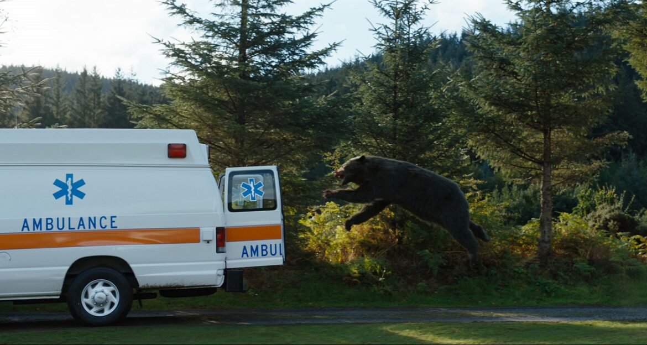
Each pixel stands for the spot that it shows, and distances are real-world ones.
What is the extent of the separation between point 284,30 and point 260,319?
24.8ft

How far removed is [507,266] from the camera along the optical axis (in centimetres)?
1569

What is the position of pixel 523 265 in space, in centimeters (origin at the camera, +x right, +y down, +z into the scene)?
(519, 240, 1595)

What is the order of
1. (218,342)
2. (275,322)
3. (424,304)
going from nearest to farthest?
(218,342), (275,322), (424,304)

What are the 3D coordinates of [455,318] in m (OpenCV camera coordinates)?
(2.56, 2.84, 11.95)

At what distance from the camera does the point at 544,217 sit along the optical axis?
16.3 metres

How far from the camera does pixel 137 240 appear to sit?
9.49 metres

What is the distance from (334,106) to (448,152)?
10.6ft

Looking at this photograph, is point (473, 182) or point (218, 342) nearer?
point (218, 342)

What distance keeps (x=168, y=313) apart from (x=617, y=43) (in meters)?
12.7

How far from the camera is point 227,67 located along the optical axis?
14773 mm

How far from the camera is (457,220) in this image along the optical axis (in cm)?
1062

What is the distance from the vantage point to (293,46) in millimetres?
15547

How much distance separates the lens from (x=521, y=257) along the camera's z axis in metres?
16.4

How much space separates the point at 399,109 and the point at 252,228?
7.36 meters

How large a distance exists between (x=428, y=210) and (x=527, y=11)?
8.18 metres

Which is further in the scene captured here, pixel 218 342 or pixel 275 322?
pixel 275 322

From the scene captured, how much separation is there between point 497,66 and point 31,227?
11998 millimetres

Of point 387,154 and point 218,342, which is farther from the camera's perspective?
point 387,154

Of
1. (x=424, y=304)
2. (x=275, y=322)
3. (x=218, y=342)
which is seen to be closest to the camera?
(x=218, y=342)

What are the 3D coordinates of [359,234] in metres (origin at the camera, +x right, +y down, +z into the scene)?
(0.95, 1.62, 16.14)

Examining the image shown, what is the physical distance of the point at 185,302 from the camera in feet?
43.3

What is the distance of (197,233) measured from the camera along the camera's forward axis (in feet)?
31.8
